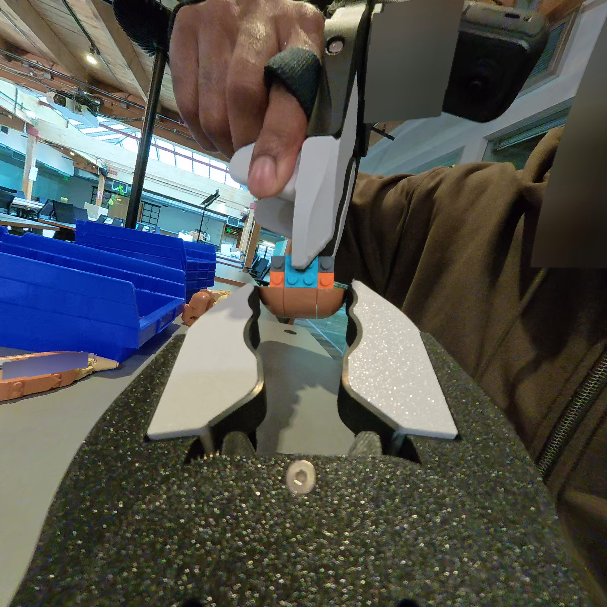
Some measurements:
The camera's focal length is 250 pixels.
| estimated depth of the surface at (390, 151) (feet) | 10.8 |
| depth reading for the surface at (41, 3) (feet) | 11.0 |
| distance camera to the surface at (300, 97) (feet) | 0.4 |
